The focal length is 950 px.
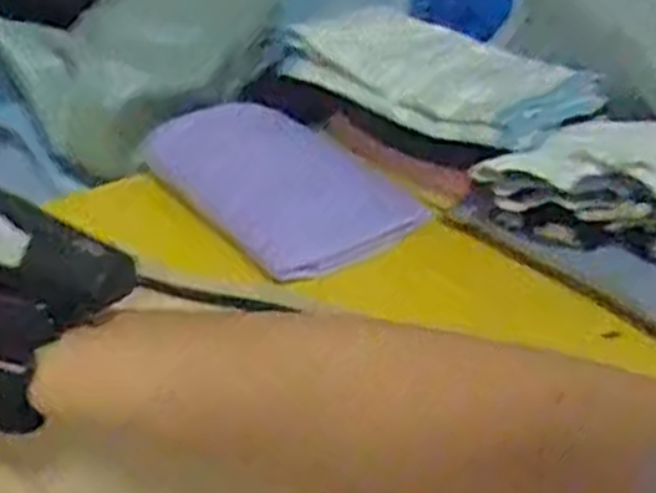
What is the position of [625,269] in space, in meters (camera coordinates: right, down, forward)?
(0.201, 0.016, 0.641)

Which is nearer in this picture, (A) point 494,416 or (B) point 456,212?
(A) point 494,416

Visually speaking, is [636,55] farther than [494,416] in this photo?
Yes

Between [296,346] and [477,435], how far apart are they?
7.4cm

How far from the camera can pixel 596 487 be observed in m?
0.315

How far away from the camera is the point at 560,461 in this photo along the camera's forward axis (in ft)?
1.051

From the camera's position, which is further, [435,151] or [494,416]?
[435,151]

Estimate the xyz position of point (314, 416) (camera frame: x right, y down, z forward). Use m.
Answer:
(-0.005, 0.064, 0.358)

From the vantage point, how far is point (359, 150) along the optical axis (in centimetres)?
76.0

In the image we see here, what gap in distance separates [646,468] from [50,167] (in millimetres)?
607

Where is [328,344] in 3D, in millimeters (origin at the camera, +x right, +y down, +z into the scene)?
(0, 36, 351)

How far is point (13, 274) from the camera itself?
1.126 ft

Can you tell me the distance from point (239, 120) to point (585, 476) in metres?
0.518

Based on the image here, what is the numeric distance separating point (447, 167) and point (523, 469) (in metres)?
0.404

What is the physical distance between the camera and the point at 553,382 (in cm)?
31.8

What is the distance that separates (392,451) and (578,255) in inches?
13.74

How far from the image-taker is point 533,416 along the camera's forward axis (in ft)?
1.060

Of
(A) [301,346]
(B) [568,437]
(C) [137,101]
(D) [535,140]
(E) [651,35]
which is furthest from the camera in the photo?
(E) [651,35]

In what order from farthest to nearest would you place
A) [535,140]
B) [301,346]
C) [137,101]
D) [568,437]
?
[137,101] > [535,140] > [301,346] > [568,437]

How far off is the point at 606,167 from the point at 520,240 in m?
0.103

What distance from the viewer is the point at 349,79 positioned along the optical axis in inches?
28.71

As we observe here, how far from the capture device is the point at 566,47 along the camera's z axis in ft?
3.775

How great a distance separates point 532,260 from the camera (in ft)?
2.245
